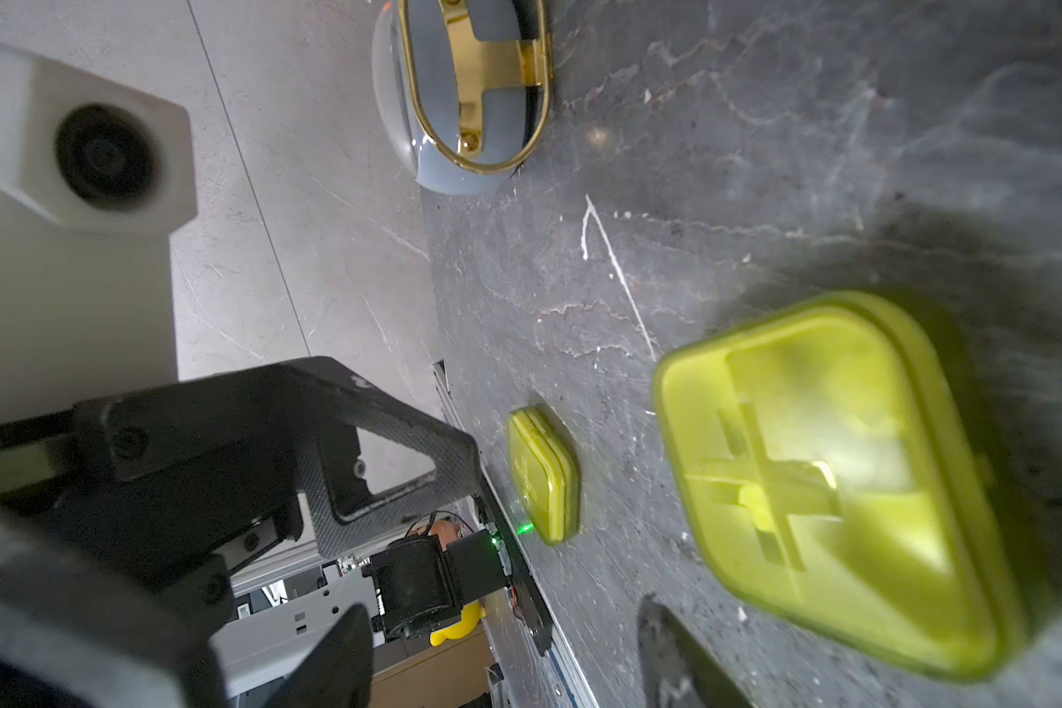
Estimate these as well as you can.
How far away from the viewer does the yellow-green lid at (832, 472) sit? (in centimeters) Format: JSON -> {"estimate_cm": 8.8}
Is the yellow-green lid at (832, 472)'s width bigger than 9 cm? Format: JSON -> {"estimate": false}
